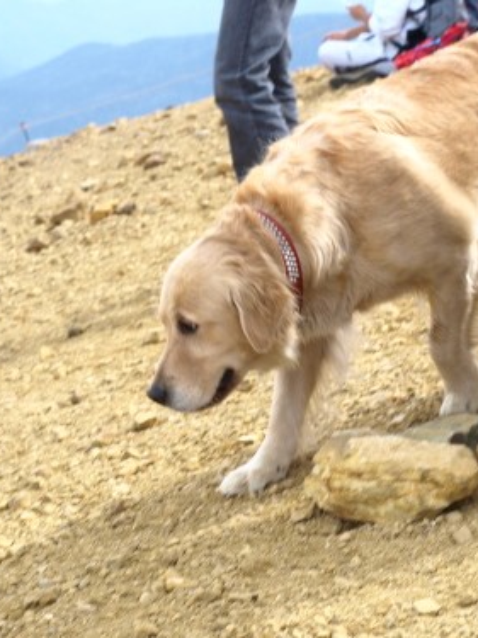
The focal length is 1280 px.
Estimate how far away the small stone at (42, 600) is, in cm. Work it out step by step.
Edge pixels: (23, 604), (60, 592)
Actual span ≈ 10.3 cm
Span in the image = √((60 − 23)² + (604 − 592)²) = 39 px
Distance = focal length × actual span ÷ span in the image = 1280 × 10.3 ÷ 39 = 338.1 cm
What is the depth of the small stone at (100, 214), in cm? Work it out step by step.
Edge pixels: (87, 218), (115, 205)
Actual span ≈ 19.4 cm
Span in the image = √((115 − 87)² + (218 − 205)²) = 31 px
Distance = focal length × actual span ÷ span in the image = 1280 × 19.4 ÷ 31 = 801.0 cm
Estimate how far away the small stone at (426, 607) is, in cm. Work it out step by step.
Edge pixels: (413, 606), (441, 607)
Actual span ≈ 5.8 cm
Span in the image = √((441 − 413)² + (607 − 606)²) = 28 px
Distance = focal length × actual span ÷ span in the image = 1280 × 5.8 ÷ 28 = 265.1 cm
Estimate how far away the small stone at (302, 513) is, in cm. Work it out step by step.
Edge pixels: (290, 520), (316, 506)
Actual span ≈ 7.9 cm
Span in the image = √((316 − 290)² + (520 − 506)²) = 30 px
Distance = focal length × actual span ÷ span in the image = 1280 × 7.9 ÷ 30 = 337.1 cm
